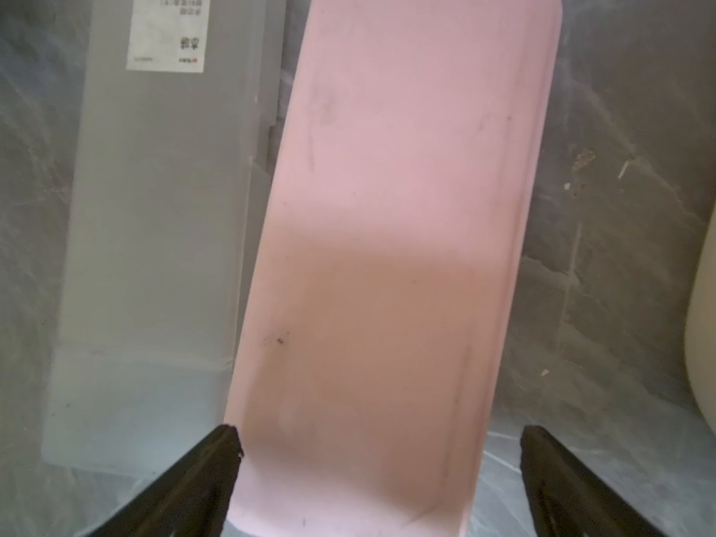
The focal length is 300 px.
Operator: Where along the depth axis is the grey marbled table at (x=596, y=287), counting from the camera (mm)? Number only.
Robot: 120
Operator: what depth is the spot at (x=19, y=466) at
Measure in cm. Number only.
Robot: 15.2
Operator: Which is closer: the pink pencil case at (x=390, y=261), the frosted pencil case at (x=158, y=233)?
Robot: pink pencil case
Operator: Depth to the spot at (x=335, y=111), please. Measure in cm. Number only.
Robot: 10.9
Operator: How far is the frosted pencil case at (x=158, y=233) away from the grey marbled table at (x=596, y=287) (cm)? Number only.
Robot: 19.5
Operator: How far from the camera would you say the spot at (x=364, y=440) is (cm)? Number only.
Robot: 10.2
